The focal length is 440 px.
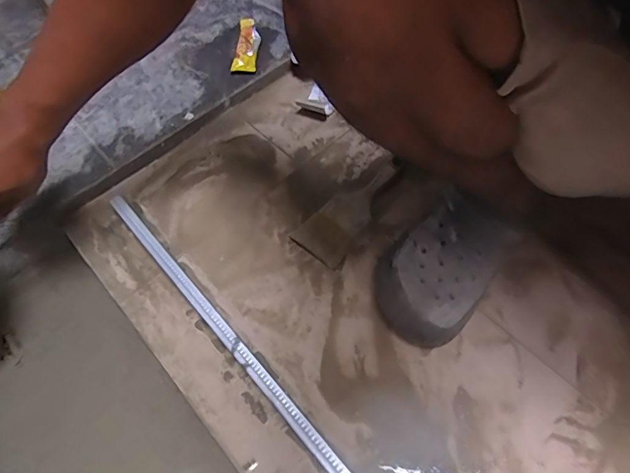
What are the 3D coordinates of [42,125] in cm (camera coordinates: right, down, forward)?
(-24.8, -10.1, 39.0)

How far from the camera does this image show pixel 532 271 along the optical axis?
53.0 centimetres

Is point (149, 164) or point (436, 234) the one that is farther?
point (149, 164)

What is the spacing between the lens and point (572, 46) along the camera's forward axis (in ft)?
0.798

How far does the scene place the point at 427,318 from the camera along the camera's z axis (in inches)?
17.66

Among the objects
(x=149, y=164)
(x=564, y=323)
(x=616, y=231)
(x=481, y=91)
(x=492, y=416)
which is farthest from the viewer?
(x=149, y=164)

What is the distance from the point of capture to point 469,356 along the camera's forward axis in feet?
1.557

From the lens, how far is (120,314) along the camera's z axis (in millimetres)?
564

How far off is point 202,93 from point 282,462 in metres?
0.527

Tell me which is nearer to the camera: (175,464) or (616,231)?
(175,464)

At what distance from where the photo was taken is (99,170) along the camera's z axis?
24.21 inches

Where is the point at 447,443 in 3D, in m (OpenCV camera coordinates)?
(0.127, 0.200, 0.434)

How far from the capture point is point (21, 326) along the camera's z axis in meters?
0.561

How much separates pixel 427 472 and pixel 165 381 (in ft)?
1.002

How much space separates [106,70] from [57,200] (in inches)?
10.62

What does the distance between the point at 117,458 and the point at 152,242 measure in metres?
0.245

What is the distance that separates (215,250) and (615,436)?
18.28 inches

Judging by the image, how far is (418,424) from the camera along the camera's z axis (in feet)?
1.455

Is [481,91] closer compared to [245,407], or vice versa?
[481,91]

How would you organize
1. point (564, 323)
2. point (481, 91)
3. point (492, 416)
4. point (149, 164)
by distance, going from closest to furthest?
1. point (481, 91)
2. point (492, 416)
3. point (564, 323)
4. point (149, 164)

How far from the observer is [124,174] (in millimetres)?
617

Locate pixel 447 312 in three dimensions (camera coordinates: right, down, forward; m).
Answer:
(0.132, 0.076, 0.451)

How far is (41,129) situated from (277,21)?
1.680ft
